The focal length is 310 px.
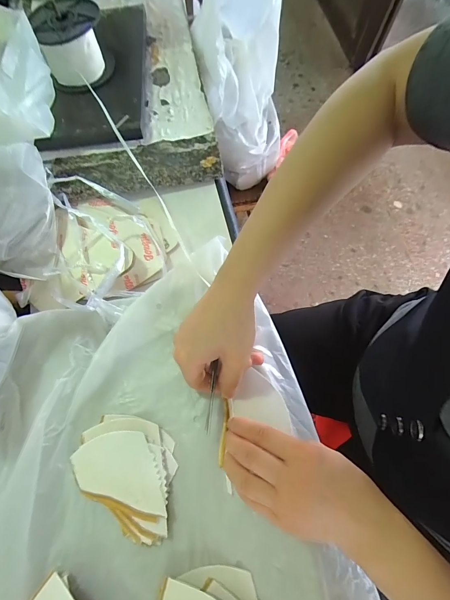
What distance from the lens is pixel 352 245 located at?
4.320 ft

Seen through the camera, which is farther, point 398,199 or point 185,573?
point 398,199

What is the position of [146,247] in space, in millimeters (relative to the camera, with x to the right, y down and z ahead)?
(-100, -62, 382)

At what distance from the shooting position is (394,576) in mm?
214

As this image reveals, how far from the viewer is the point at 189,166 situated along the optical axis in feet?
1.390

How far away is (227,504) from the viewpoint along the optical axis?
0.261 metres

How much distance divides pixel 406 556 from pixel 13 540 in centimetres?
31.9

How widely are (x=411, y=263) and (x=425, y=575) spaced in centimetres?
127.5

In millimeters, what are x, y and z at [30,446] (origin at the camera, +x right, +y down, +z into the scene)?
(-179, 135, 255)

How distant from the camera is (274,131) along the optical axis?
2.310 ft

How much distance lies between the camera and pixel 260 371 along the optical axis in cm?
30.9

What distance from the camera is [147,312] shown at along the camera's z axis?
0.325 m

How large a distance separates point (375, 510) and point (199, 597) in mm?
153

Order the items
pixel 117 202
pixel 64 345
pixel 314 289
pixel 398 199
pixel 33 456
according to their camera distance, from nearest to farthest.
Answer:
pixel 33 456 → pixel 64 345 → pixel 117 202 → pixel 314 289 → pixel 398 199

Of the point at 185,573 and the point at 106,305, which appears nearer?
the point at 185,573

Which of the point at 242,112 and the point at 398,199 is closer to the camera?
the point at 242,112

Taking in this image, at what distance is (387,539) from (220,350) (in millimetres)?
186

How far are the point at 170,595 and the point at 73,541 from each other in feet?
0.322

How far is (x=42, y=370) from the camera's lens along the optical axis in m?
0.305

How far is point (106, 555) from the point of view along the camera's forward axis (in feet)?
0.787

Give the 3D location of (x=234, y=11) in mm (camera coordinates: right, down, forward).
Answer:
(13, -566, 683)

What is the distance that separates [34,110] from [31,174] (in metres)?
0.080

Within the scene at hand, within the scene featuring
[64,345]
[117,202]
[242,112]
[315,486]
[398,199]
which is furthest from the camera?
[398,199]
